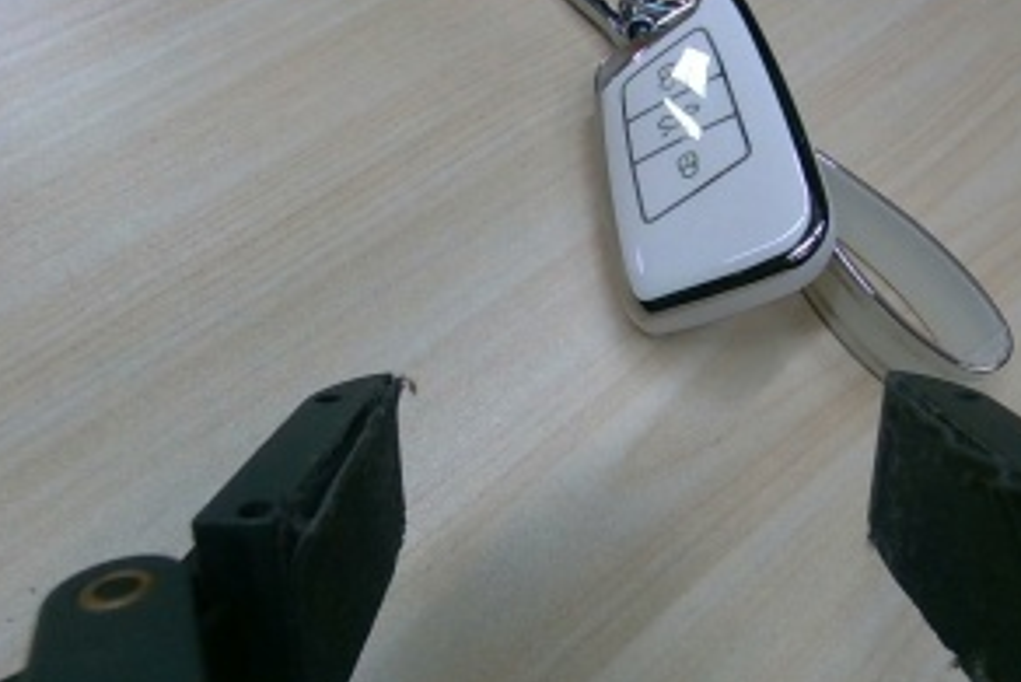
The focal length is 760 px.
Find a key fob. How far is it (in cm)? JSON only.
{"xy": [711, 166], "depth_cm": 13.9}
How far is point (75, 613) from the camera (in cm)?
6.0
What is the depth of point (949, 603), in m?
0.081
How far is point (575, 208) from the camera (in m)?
0.161
